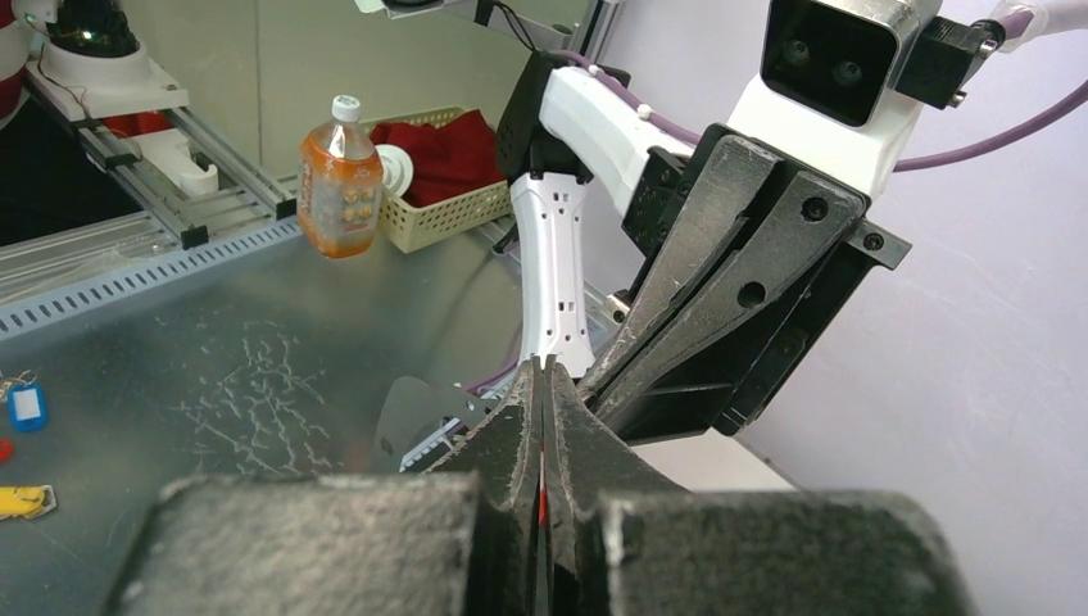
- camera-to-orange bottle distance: 629 millimetres
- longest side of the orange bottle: 196 millimetres
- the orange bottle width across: 96 millimetres
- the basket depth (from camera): 741 millimetres
